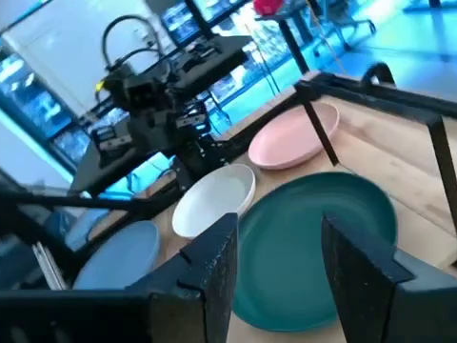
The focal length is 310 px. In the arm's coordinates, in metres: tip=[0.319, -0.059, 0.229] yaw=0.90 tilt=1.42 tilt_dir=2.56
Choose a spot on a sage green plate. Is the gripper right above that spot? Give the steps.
Sage green plate: at (284, 300)
Where the gripper would land: below the image
Offset right in the image: about -0.079 m
Offset up in the image: about 0.116 m
Image right, in the arm's axes = (cos(yaw), sin(yaw)) = (cos(0.90), sin(0.90)) = (0.622, 0.783)
Image up, in the arm's axes = (-sin(yaw), cos(yaw)) = (-0.783, 0.622)
Move = offset right * image right + offset up * image up = -0.079 * (0.622, 0.783) + 0.116 * (-0.783, 0.622) = (-0.140, 0.010) m
Target = tip + move = (0.319, -0.059) + (-0.140, 0.010) = (0.179, -0.049) m
Length of the move = sqrt((-0.140)^2 + 0.010^2) = 0.140 m
Lined up (within 0.02 m)? 0.140 >= 0.02, so no
